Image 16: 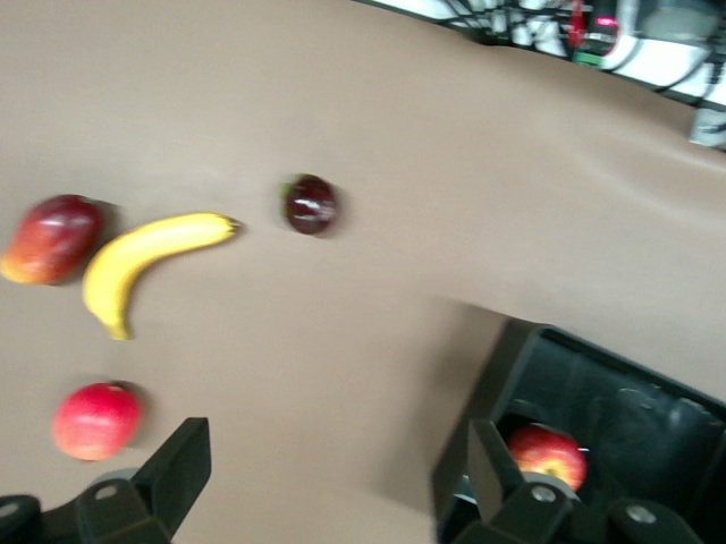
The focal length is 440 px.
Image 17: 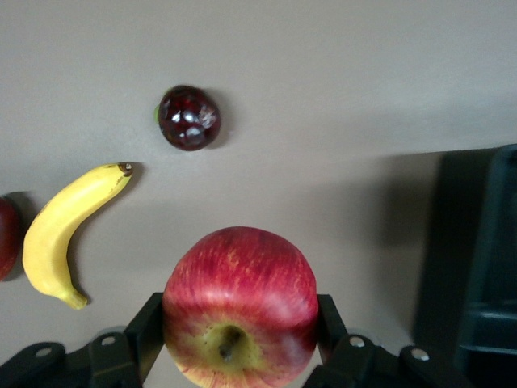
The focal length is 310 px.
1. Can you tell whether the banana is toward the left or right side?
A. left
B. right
A. left
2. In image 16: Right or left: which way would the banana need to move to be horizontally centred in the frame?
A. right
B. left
A. right
